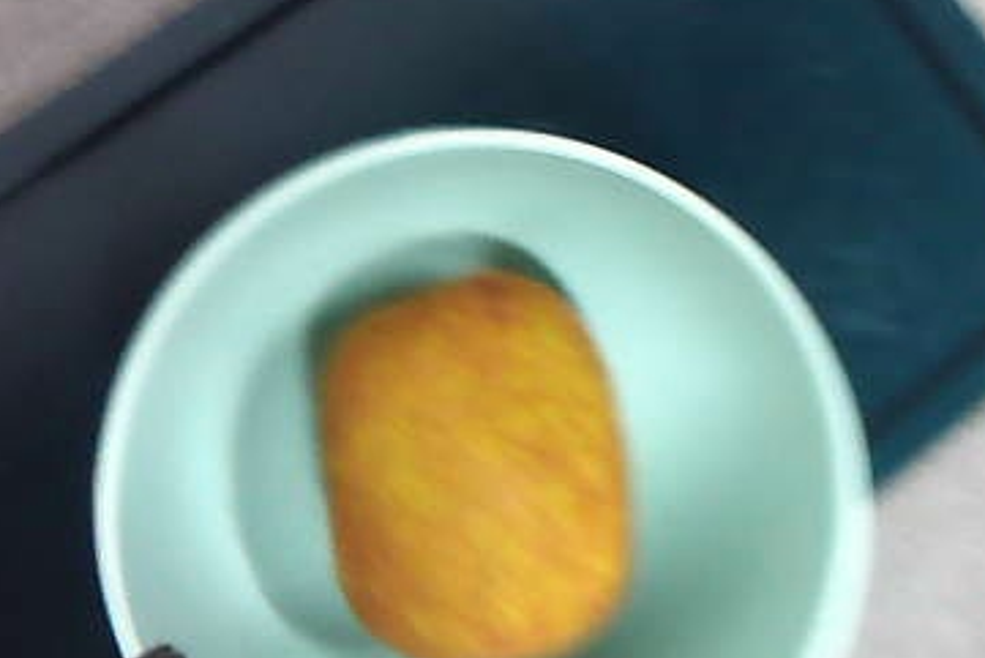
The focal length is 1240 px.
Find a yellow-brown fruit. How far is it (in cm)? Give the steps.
Pixel: (476, 465)
Edge pixels: (328, 497), (624, 448)
Size in pixels = √((624 − 328)² + (497 − 448)²) = 300 px
Actual size ≈ 5.2 cm
Distance from the camera = focal length × actual size / size in pixels = 1240 × 5.2 / 300 = 21.5 cm
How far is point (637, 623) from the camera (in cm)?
23.8
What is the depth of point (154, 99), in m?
0.25
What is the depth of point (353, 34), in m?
0.26
